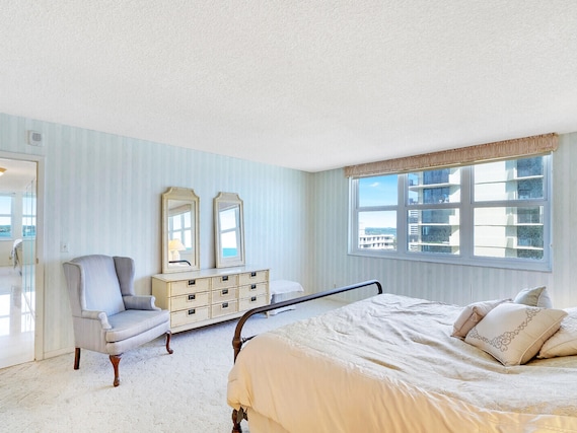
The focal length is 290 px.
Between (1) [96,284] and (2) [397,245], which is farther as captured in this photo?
(2) [397,245]

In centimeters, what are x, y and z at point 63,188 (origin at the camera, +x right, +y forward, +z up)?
(-237, 306, 30)

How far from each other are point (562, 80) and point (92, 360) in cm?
463

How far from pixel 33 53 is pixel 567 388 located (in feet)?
10.6

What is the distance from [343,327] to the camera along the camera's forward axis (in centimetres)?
205

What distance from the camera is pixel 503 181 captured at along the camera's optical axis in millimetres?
3798

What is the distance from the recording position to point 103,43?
1700mm

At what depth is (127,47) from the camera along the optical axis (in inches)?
68.6

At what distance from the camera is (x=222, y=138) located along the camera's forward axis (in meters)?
3.56

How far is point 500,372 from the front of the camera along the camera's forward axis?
145 cm

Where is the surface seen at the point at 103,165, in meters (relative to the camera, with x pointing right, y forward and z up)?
(-2.11, 3.33, 0.58)

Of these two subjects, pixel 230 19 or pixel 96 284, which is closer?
pixel 230 19

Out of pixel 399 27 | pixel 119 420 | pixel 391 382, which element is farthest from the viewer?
pixel 119 420

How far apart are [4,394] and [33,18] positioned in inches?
107

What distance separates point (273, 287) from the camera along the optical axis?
4649mm

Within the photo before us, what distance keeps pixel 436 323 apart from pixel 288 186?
3.68 metres

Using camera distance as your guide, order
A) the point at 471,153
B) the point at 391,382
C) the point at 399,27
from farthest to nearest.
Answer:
the point at 471,153
the point at 399,27
the point at 391,382

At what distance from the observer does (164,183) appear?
12.6 feet

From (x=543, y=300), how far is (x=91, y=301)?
3666 millimetres

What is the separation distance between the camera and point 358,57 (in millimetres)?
1851

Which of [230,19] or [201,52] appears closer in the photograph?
[230,19]

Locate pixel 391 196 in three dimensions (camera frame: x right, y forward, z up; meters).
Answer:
(1.68, 4.82, 0.33)

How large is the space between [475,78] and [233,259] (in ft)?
11.8
